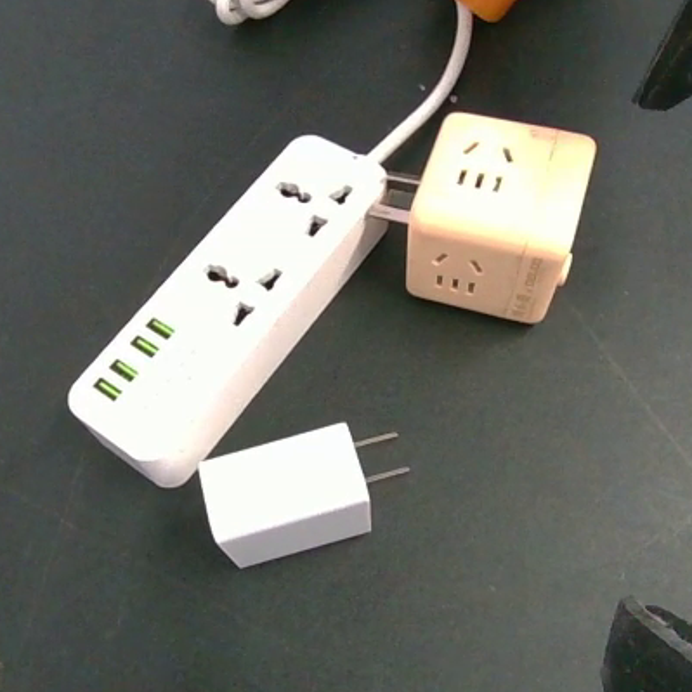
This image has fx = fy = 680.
If the orange cube adapter were stacked directly on top of the white charger, which way would the orange cube adapter have to shift sideways in the image: left or right?
A. left
B. right
-> A
In a horizontally flipped copy of this photo, is the orange cube adapter to the left or right of the power strip?
A. right
B. left
-> B
Sorting by position in the frame with the highest in the image listed first, which of the power strip or the orange cube adapter comes first?
A. the power strip
B. the orange cube adapter
-> B
To drag the power strip toward the middle of the image, which side of it do you hold, left or right?
A. left
B. right
-> B
